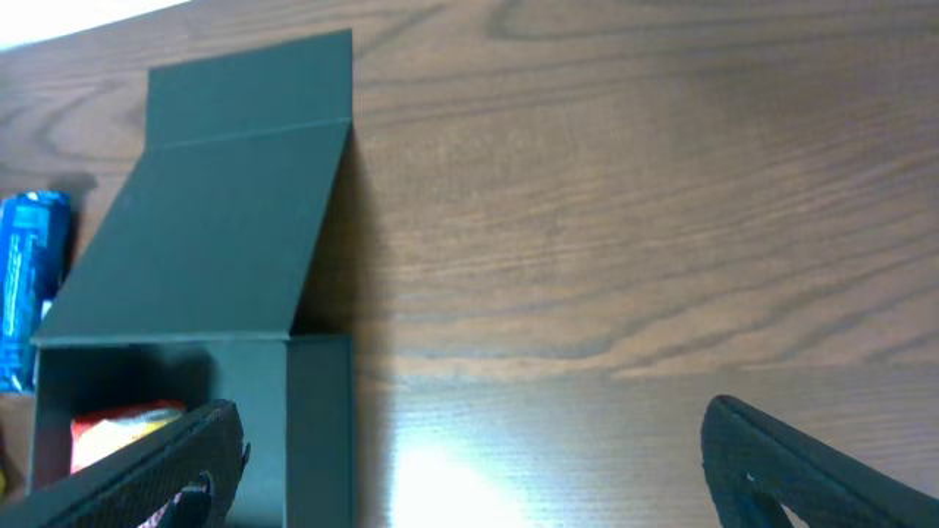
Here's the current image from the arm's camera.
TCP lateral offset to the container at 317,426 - 95 millimeters left
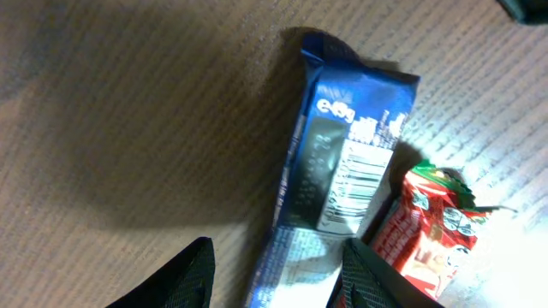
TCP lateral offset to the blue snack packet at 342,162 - 21 millimeters right
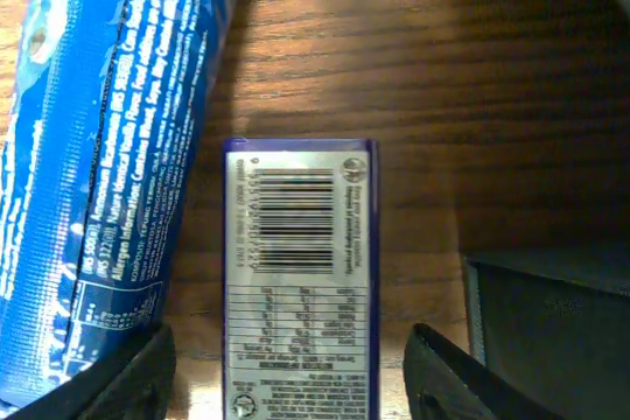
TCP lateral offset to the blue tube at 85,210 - 39 millimeters left
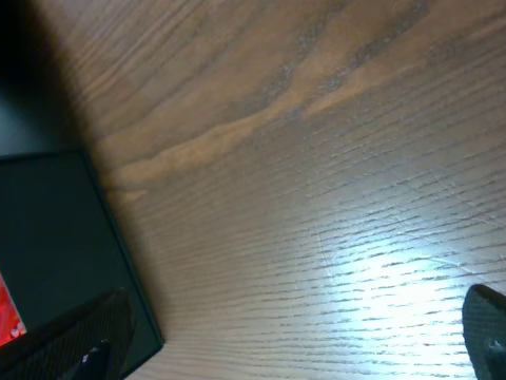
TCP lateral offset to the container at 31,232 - 182 millimeters left
